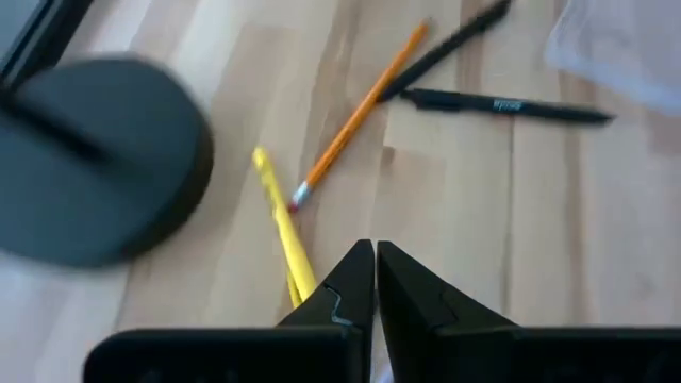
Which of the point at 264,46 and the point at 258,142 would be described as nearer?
the point at 258,142

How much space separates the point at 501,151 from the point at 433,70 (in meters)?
0.078

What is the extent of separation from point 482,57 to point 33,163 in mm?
314

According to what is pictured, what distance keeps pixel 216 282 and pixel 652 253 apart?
0.262 m

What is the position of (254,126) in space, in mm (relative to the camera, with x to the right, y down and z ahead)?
(-64, -50, 248)

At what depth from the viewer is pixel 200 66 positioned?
270mm

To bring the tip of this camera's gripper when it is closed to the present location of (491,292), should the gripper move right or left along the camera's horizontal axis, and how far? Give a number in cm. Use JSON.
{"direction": "right", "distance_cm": 7.6}

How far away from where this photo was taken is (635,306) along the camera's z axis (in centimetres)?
19.2

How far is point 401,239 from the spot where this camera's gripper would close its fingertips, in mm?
108

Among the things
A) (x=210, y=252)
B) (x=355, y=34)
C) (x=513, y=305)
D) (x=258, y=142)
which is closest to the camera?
(x=513, y=305)

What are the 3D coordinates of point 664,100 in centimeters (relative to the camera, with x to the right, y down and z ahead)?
(21.9, -6.5, 23.3)

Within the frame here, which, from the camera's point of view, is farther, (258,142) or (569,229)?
(258,142)

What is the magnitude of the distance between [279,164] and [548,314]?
188 mm

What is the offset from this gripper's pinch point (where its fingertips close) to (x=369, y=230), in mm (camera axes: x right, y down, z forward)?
(6, 3, 108)

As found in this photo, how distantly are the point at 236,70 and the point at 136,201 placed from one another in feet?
0.407

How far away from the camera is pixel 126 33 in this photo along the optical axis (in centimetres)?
28.8

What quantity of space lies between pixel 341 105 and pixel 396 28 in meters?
0.082

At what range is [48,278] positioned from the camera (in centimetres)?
22.1

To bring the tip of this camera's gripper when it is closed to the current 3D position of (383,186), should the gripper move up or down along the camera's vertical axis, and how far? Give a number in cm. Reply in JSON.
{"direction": "up", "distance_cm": 2.5}

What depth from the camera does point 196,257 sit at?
0.219 meters

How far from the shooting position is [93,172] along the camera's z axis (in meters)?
0.214

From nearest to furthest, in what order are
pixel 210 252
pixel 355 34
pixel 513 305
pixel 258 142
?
pixel 513 305, pixel 210 252, pixel 258 142, pixel 355 34

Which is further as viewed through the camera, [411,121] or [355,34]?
[355,34]

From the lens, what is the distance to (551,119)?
233 mm

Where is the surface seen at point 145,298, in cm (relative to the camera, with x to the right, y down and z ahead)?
(-12.3, 6.4, 21.3)

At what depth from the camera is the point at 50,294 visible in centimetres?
21.7

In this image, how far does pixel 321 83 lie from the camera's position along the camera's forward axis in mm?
257
